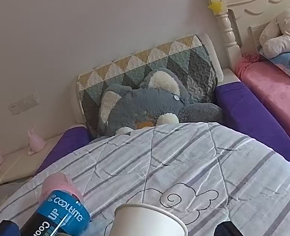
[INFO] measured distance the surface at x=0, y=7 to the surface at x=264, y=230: 161.0 cm
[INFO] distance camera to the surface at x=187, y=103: 97.2 cm
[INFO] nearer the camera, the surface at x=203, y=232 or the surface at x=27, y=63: the surface at x=203, y=232
